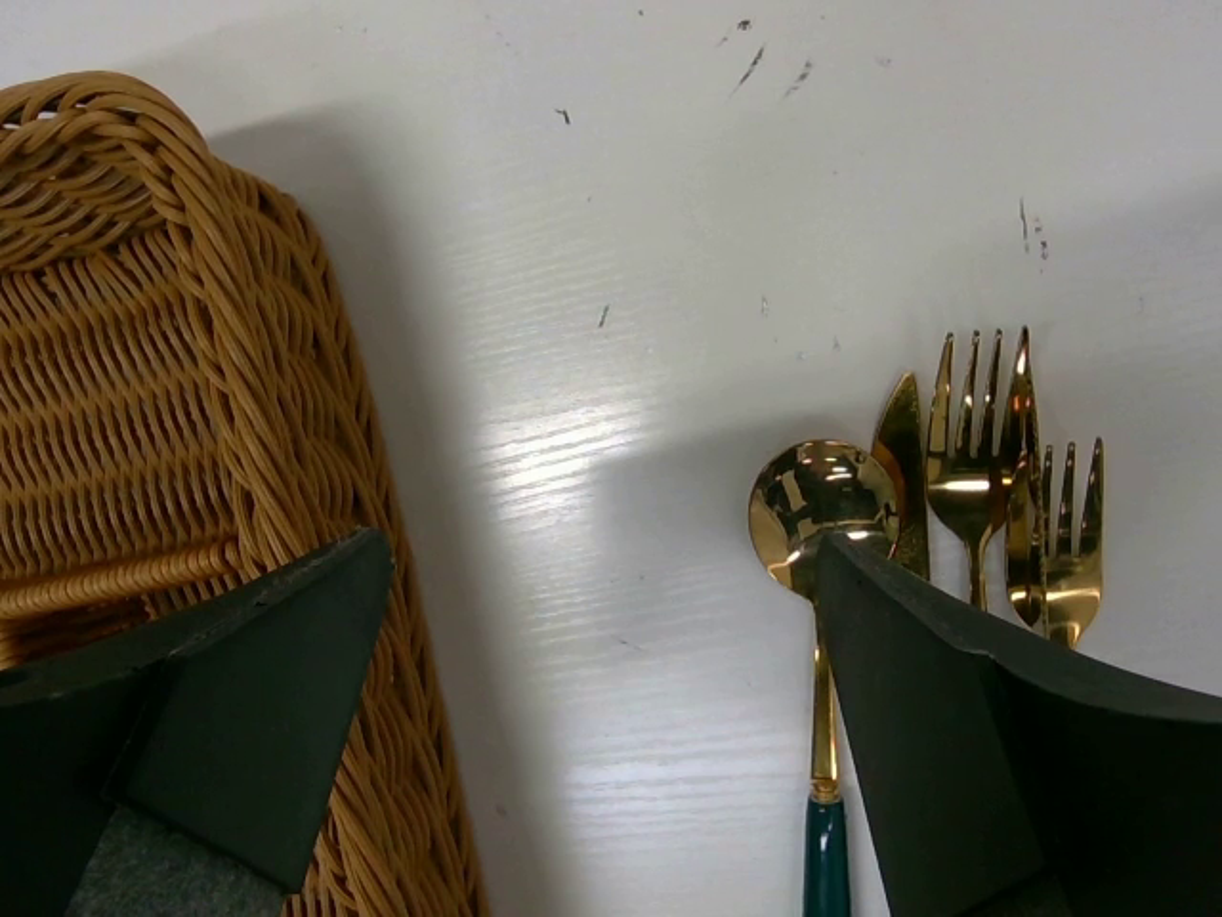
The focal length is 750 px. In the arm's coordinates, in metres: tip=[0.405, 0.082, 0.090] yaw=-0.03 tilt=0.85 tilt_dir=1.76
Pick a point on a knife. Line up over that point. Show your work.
Knife: at (898, 449)
Spot straight below the gripper: (669, 506)
Error right in the image ≈ 0.063 m
Error up in the image ≈ 0.018 m
Image right, in the arm's axes = (cos(yaw), sin(yaw)) = (cos(-0.03), sin(-0.03)) = (1.000, -0.030)
Image up, in the arm's axes = (-sin(yaw), cos(yaw)) = (0.030, 1.000)
Move = error right · image right + error up · image up = 0.063 · (1.000, -0.030) + 0.018 · (0.030, 1.000) = (0.064, 0.016) m
Goal = tip + move = (0.405, 0.082) + (0.064, 0.016) = (0.469, 0.098) m
Distance to move = √(0.064² + 0.016²) = 0.066 m
Lined up already (within 0.02 m)? 0.066 ≥ 0.02, so no
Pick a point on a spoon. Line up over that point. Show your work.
Spoon: at (825, 486)
Spot straight below the gripper: (669, 506)
Error right in the image ≈ 0.044 m
Error up in the image ≈ 0.010 m
Image right, in the arm's axes = (cos(yaw), sin(yaw)) = (cos(-0.03), sin(-0.03)) = (1.000, -0.030)
Image up, in the arm's axes = (-sin(yaw), cos(yaw)) = (0.030, 1.000)
Move = error right · image right + error up · image up = 0.044 · (1.000, -0.030) + 0.010 · (0.030, 1.000) = (0.044, 0.009) m
Goal = tip + move = (0.405, 0.082) + (0.044, 0.009) = (0.449, 0.091) m
Distance to move = √(0.044² + 0.009²) = 0.045 m
Lined up already (within 0.02 m)? 0.045 ≥ 0.02, so no
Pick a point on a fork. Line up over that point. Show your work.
Fork: at (969, 478)
Spot straight below the gripper: (669, 506)
Error right in the image ≈ 0.081 m
Error up in the image ≈ 0.010 m
Image right, in the arm's axes = (cos(yaw), sin(yaw)) = (cos(-0.03), sin(-0.03)) = (1.000, -0.030)
Image up, in the arm's axes = (-sin(yaw), cos(yaw)) = (0.030, 1.000)
Move = error right · image right + error up · image up = 0.081 · (1.000, -0.030) + 0.010 · (0.030, 1.000) = (0.081, 0.008) m
Goal = tip + move = (0.405, 0.082) + (0.081, 0.008) = (0.486, 0.090) m
Distance to move = √(0.081² + 0.008²) = 0.081 m
Lined up already (within 0.02 m)? 0.081 ≥ 0.02, so no
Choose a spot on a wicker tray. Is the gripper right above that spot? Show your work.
Wicker tray: at (193, 440)
Spot straight below the gripper: (669, 506)
Error right in the image ≈ -0.158 m
Error up in the image ≈ 0.019 m
Image right, in the arm's axes = (cos(yaw), sin(yaw)) = (cos(-0.03), sin(-0.03)) = (1.000, -0.030)
Image up, in the arm's axes = (-sin(yaw), cos(yaw)) = (0.030, 1.000)
Move = error right · image right + error up · image up = -0.158 · (1.000, -0.030) + 0.019 · (0.030, 1.000) = (-0.157, 0.024) m
Goal = tip + move = (0.405, 0.082) + (-0.157, 0.024) = (0.248, 0.106) m
Distance to move = √((-0.157)² + 0.024²) = 0.159 m
Lined up (within 0.02 m)? 0.159 ≥ 0.02, so no
